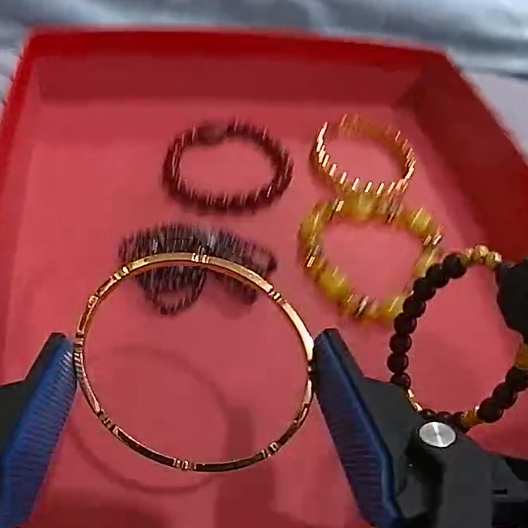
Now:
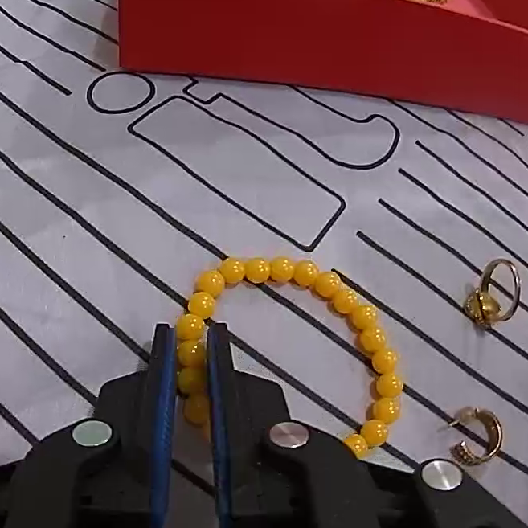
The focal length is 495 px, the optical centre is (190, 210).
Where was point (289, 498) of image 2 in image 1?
on the gripper
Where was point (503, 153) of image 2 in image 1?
out of view
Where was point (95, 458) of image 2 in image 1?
on the gripper
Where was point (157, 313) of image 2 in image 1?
out of view
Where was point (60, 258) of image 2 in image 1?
out of view
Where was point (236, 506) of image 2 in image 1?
on the gripper
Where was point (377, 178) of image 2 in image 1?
out of view
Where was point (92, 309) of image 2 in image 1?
out of view
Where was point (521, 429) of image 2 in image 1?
out of view
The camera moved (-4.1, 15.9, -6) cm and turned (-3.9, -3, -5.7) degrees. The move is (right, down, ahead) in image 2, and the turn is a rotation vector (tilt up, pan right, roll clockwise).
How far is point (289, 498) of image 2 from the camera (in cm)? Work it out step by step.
In image 1: it moves with the camera, so can't triangulate
Estimated depth: about 6.8 cm
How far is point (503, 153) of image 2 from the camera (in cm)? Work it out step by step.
In image 1: out of view, so can't triangulate
Estimated depth: about 18.9 cm
